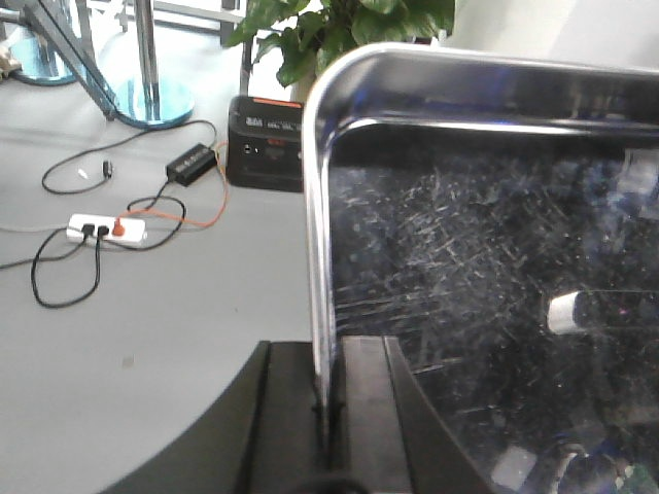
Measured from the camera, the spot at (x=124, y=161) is 1771 mm away.
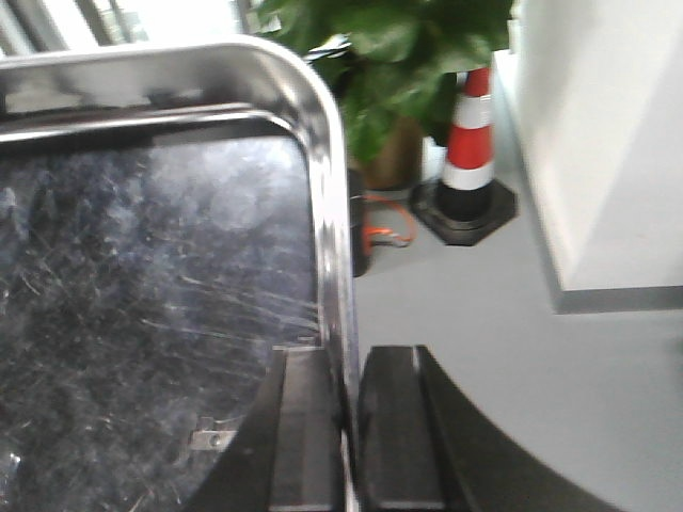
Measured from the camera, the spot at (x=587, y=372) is 1272 mm away.
